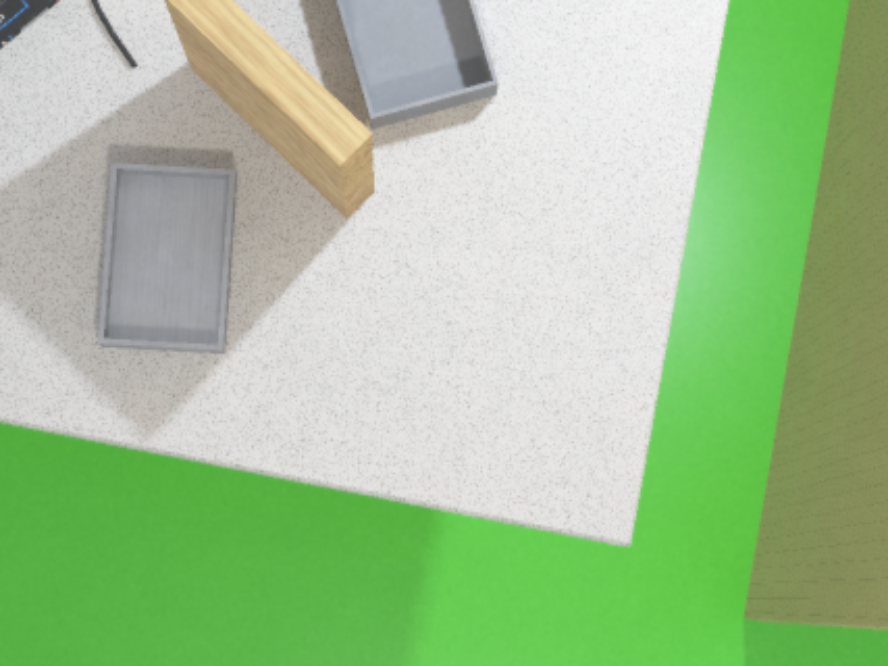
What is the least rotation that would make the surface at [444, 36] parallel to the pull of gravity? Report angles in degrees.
90
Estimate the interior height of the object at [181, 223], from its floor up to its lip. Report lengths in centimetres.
1.3
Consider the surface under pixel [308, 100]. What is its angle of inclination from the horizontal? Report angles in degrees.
0
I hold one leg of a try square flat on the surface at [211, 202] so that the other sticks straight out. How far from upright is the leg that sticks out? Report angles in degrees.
0
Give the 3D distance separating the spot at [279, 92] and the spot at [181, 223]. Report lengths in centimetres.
17.1
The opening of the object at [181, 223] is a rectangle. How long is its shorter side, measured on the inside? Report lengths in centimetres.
7.5
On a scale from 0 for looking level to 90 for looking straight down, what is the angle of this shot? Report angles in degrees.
81
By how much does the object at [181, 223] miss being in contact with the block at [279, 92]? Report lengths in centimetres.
3.0
